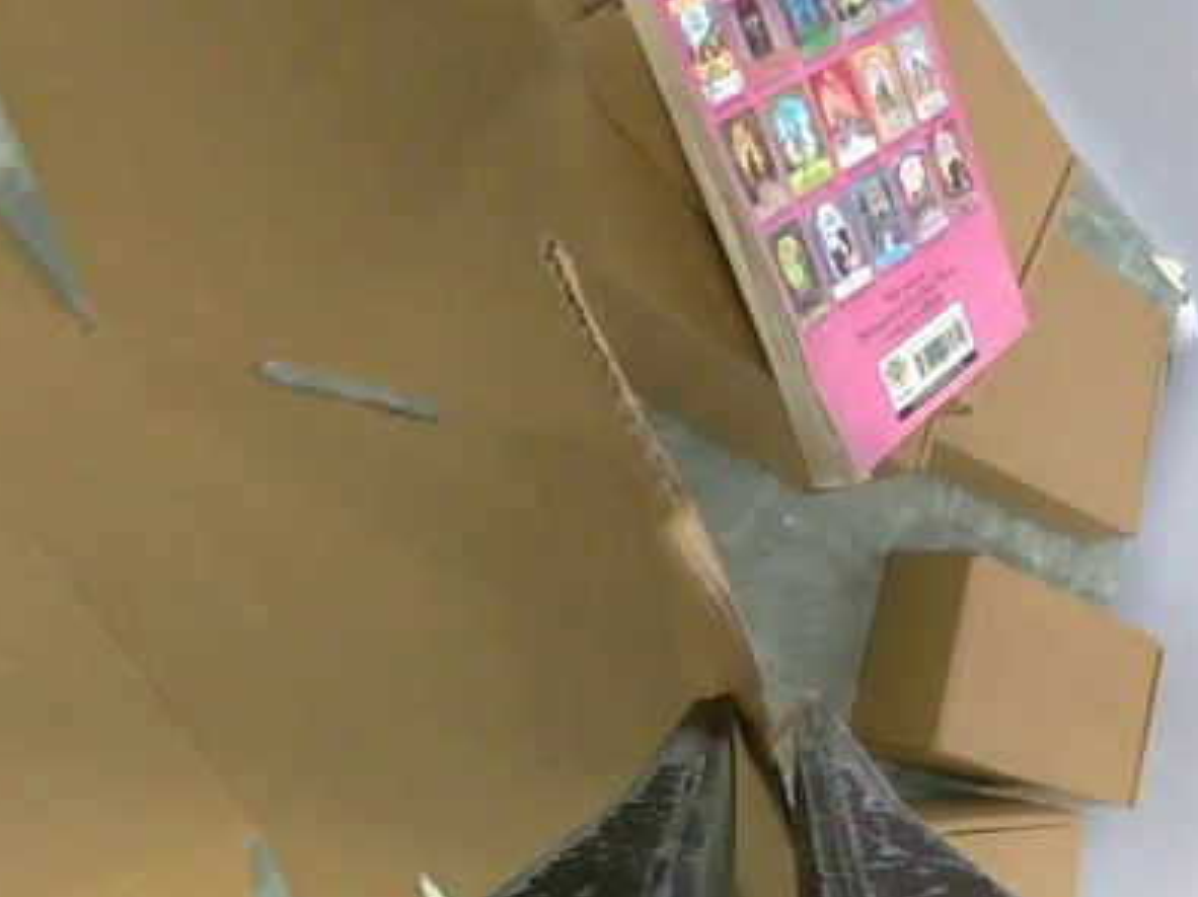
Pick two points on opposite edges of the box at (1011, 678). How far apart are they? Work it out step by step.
Real size ≈ 9.7 cm
Edges: (986, 782), (1036, 581)
Apparent size = √((1036 - 986)² + (782 - 581)²) = 207 px
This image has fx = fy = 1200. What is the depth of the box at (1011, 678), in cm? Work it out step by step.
Distance from the camera = focal length × real size / apparent size = 1200 × 9.7 / 207 = 56.2 cm
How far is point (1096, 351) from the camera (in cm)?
63.1
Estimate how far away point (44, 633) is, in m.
0.294
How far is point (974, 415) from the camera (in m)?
0.558
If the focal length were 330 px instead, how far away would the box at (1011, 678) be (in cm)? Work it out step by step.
Distance from the camera = focal length × real size / apparent size = 330 × 9.7 / 207 = 15.5 cm
